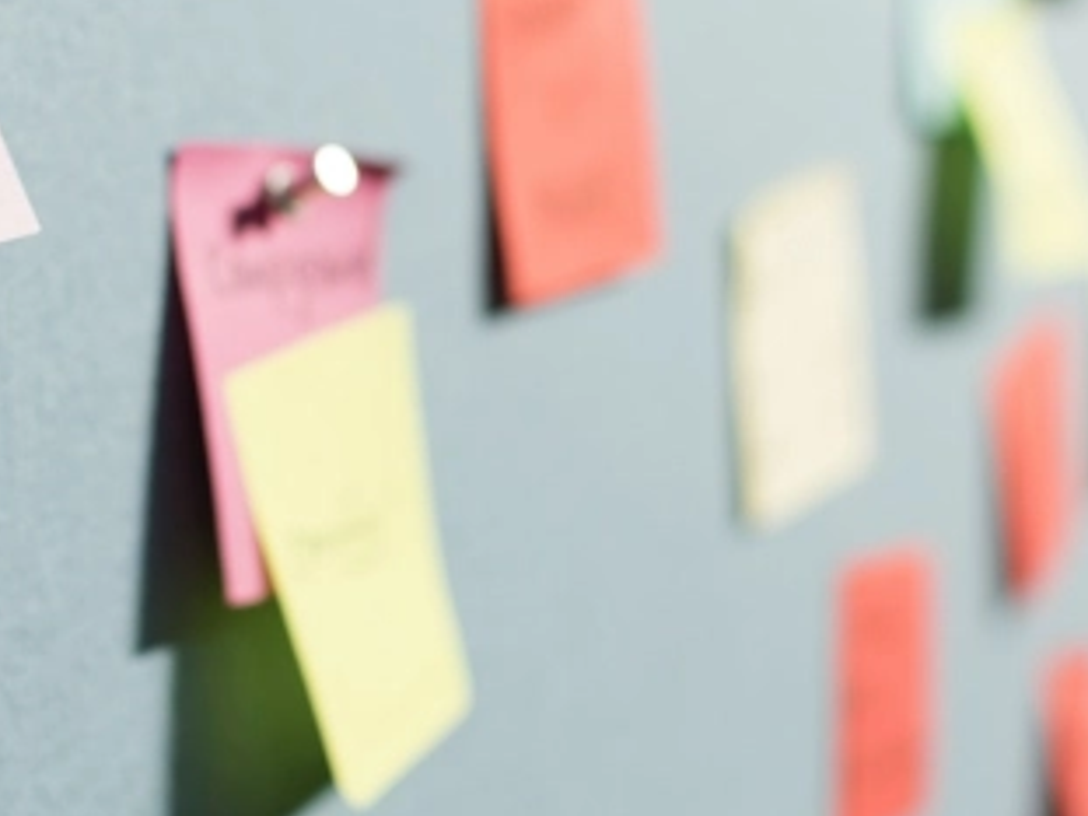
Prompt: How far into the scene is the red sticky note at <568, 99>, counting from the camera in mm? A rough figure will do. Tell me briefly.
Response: Somewhere near 572 mm.

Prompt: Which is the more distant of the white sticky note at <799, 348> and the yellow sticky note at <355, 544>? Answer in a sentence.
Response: My answer is the white sticky note.

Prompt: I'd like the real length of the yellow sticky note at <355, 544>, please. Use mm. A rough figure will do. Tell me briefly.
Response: Maybe 78 mm.

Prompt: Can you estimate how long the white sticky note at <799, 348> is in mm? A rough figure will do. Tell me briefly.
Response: close to 73 mm

